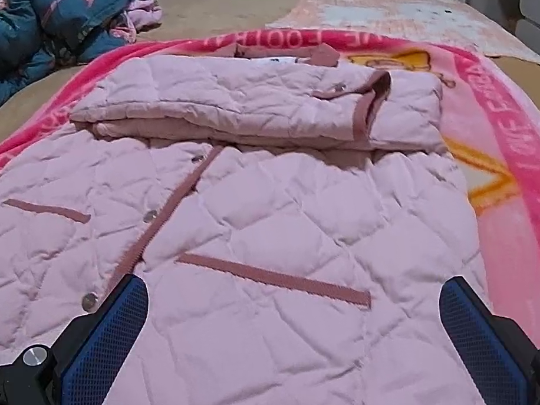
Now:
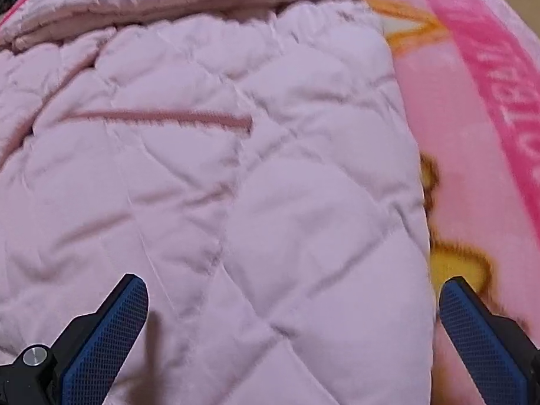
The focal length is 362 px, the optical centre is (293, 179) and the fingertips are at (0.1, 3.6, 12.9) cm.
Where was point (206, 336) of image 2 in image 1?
out of view
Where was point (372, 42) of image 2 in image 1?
[463, 213]
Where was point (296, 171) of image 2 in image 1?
[414, 354]
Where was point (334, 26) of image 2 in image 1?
[428, 189]
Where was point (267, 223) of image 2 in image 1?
[396, 399]
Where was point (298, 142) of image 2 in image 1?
[411, 324]
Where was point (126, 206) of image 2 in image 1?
[275, 375]
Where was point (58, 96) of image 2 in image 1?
[166, 223]
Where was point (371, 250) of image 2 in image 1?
out of view
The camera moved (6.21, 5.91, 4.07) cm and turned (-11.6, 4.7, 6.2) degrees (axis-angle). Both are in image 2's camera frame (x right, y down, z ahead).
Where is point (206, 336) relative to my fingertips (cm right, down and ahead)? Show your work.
Match in image 1: out of view, so can't triangulate
Estimated depth ≈ 11.8 cm
Right of the camera ≈ -3.1 cm
Down from the camera ≈ 5.6 cm
From the fingertips = (right, down, depth) − fingertips = (-3.1, 5.6, 11.8) − (0.1, 3.6, 12.9) = (-3.2, 2.0, -1.1) cm
Would the fingertips close on that exact spot? maybe
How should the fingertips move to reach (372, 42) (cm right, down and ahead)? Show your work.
Match in image 1: (463, 213)
Lens distortion: too large to triangulate
Estimated depth ≈ 25.8 cm
Right of the camera ≈ 6.0 cm
Down from the camera ≈ -10.4 cm
From the fingertips = (right, down, depth) − fingertips = (6.0, -10.4, 25.8) − (0.1, 3.6, 12.9) = (5.9, -14.0, 12.9) cm
Would the fingertips close on that exact spot? no
